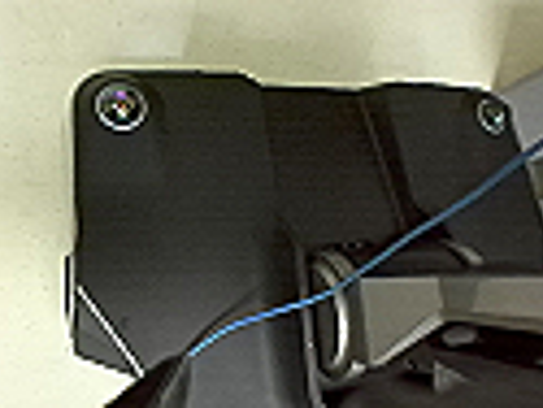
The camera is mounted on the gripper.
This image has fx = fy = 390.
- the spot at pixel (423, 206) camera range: 53.6 centimeters
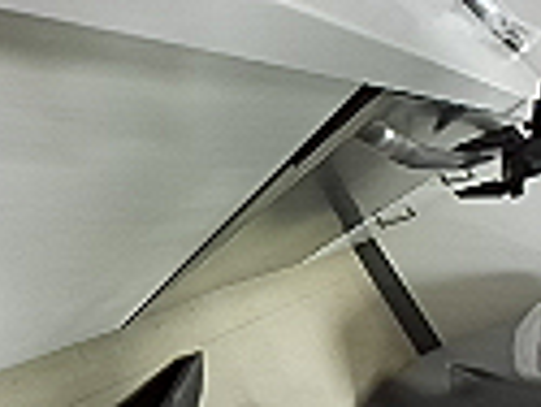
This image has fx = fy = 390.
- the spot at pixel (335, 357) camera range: 130.6 centimeters
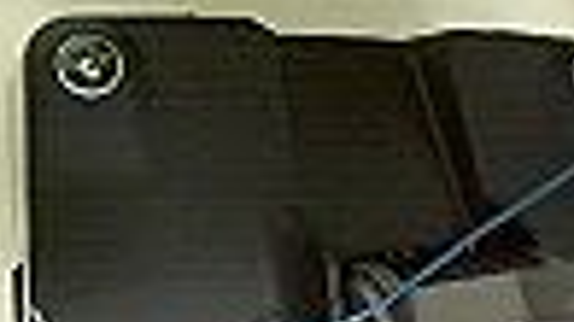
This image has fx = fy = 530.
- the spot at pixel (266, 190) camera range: 45.1 centimeters
